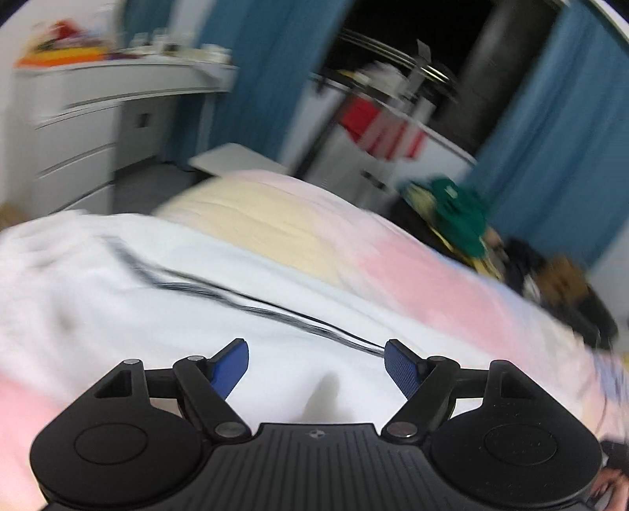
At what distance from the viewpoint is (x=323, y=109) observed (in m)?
1.612

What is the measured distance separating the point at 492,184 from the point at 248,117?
1.575 m

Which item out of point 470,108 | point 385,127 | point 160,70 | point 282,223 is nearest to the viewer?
point 282,223

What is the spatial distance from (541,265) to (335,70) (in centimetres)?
175.0

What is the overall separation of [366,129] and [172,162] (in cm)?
149.1

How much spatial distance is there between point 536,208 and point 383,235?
152.4 centimetres

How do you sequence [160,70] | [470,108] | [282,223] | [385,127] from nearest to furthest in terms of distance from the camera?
1. [282,223]
2. [160,70]
3. [385,127]
4. [470,108]

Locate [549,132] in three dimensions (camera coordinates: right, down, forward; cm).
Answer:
(134.7, -80.9, 115.7)

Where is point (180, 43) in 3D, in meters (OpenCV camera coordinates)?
(-0.822, -1.352, 1.181)

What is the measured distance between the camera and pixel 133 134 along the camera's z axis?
134.3 cm

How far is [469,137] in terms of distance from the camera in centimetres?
154.3

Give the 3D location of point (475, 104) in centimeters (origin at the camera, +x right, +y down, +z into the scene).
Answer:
(98.3, -105.0, 142.4)

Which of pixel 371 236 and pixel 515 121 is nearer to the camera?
pixel 371 236

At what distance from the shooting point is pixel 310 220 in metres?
0.526

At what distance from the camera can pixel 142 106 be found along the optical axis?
4.174 feet

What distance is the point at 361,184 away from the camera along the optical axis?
1.672 metres

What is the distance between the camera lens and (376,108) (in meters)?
1.181

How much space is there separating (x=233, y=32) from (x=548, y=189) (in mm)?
2234

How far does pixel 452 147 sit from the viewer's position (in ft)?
5.020

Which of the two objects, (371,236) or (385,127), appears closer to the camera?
(371,236)

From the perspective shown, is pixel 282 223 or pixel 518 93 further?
pixel 518 93

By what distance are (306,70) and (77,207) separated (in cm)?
142.3

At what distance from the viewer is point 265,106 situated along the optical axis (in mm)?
1611
